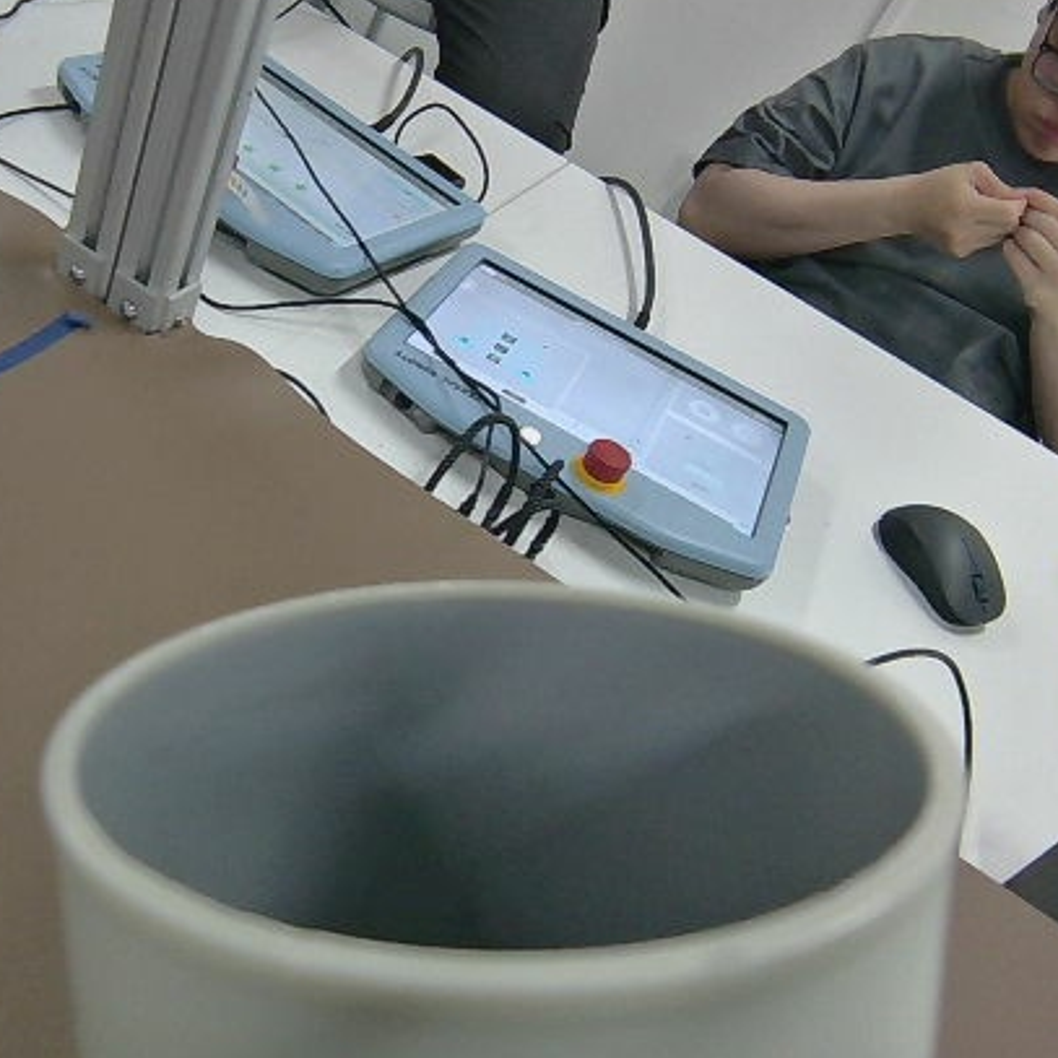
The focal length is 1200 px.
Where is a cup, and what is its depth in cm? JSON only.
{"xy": [425, 853], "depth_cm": 15.5}
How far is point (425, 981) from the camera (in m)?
0.074
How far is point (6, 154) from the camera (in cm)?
85.8
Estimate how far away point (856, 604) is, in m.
0.820
